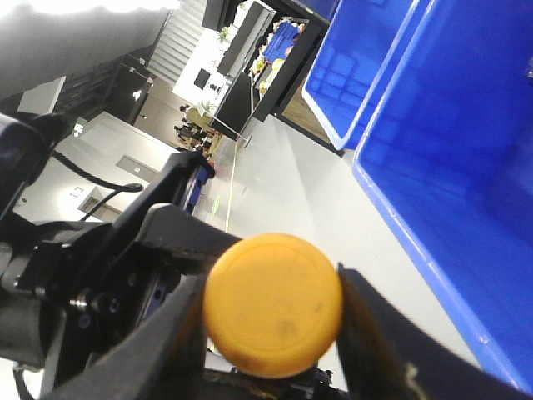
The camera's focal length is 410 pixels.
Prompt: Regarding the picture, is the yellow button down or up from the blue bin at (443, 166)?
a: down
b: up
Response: a

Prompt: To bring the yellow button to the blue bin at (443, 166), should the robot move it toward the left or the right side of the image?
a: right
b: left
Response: a

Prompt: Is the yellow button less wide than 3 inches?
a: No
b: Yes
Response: b

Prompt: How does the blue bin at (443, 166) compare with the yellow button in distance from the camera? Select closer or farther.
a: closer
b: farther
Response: b

